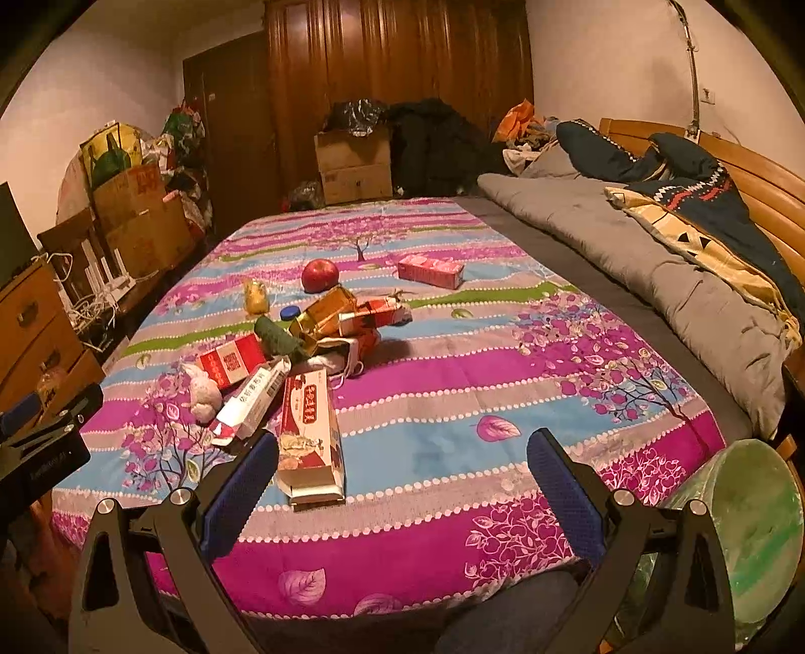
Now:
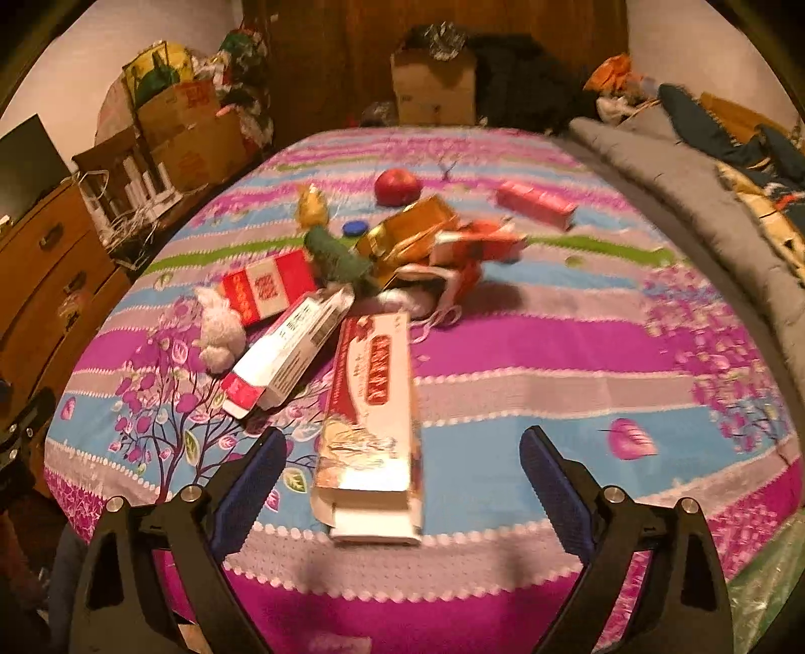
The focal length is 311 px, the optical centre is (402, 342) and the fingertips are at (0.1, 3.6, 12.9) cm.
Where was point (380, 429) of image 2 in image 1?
[312, 435]
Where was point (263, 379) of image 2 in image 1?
[238, 420]
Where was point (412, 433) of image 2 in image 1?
[332, 436]
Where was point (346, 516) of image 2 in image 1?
[298, 492]
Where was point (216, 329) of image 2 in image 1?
[202, 391]
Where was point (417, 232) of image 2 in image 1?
[330, 314]
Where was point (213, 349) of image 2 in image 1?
[201, 406]
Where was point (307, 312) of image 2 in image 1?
[261, 376]
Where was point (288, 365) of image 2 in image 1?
[253, 410]
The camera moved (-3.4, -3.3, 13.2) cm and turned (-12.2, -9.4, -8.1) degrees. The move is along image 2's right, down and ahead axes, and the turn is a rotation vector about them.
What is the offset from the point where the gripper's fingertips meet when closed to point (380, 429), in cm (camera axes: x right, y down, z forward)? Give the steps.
Same point in image 1: (312, 435)
Lens distortion: too large to triangulate
Depth by eye ≈ 17.6 cm
Right of the camera ≈ -1.3 cm
Down from the camera ≈ 5.1 cm
From the fingertips = (right, down, depth) − fingertips = (-1.3, 5.1, 17.6) − (0.1, 3.6, 12.9) = (-1.4, 1.5, 4.7) cm
Between the fingers? no
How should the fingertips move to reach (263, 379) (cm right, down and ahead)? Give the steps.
Same point in image 1: (238, 420)
Lens distortion: too large to triangulate
Depth by eye ≈ 21.9 cm
Right of the camera ≈ -10.7 cm
Down from the camera ≈ 2.8 cm
From the fingertips = (right, down, depth) − fingertips = (-10.7, 2.8, 21.9) − (0.1, 3.6, 12.9) = (-10.8, -0.8, 9.0) cm
Between the fingers? no
